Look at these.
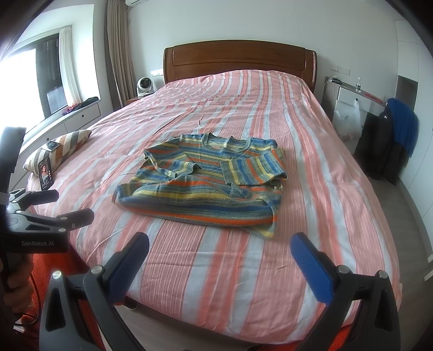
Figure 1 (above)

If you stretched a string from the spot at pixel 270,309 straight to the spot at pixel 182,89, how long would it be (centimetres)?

171.1 cm

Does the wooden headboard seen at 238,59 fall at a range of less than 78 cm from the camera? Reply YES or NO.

NO

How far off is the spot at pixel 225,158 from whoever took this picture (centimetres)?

47.6 cm

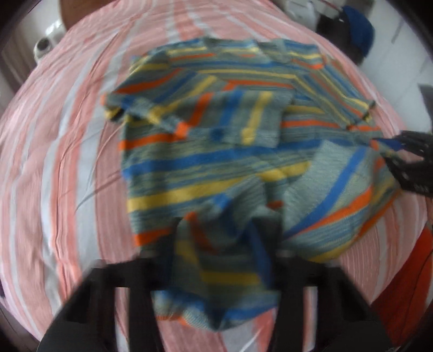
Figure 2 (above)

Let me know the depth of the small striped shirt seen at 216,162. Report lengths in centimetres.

13.8 cm

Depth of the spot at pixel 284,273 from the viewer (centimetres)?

6.5 cm

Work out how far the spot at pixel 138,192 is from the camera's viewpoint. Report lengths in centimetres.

12.0 cm

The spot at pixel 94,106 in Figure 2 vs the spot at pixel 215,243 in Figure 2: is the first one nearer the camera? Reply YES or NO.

NO

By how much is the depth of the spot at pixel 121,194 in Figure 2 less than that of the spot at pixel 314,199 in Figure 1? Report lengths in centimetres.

22.0 cm

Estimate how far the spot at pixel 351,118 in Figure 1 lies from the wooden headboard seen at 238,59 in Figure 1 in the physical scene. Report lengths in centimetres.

129.9 cm

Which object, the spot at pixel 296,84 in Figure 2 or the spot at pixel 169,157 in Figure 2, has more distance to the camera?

the spot at pixel 296,84 in Figure 2

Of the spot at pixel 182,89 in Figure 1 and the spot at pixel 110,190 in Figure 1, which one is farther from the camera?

the spot at pixel 182,89 in Figure 1

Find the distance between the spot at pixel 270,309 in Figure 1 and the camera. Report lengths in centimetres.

19.5 cm

